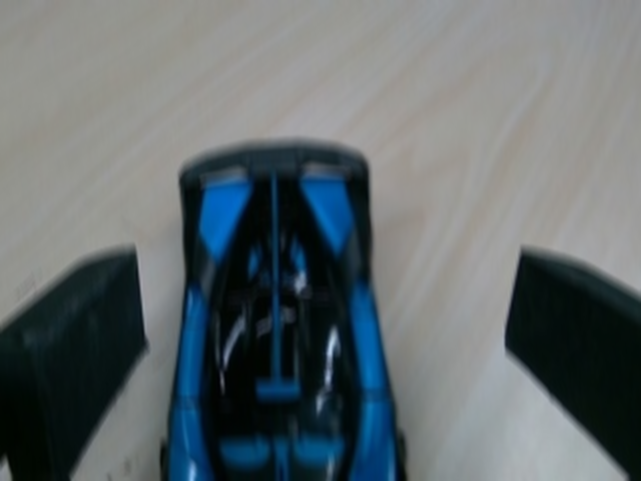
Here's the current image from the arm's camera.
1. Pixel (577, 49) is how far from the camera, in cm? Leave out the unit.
24.4
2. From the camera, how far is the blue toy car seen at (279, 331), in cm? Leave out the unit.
12.4
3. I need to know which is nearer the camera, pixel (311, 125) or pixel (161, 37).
pixel (311, 125)
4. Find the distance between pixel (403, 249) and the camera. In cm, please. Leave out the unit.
17.7
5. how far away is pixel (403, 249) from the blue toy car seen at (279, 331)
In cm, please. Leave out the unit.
7.3
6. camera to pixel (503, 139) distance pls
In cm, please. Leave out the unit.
20.9
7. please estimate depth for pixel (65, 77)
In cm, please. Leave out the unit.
23.1
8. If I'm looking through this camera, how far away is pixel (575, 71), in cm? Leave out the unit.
23.5
